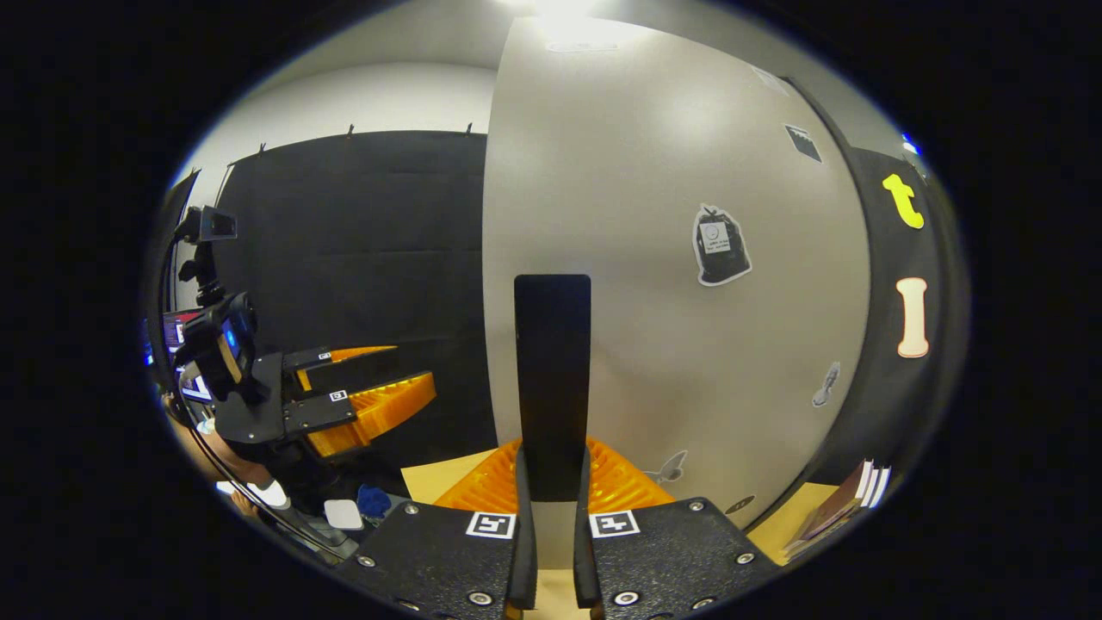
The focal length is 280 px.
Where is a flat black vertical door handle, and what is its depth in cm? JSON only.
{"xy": [554, 380], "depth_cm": 10.8}
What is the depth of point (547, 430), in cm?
11.2
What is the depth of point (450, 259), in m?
0.554
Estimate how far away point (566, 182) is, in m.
0.139
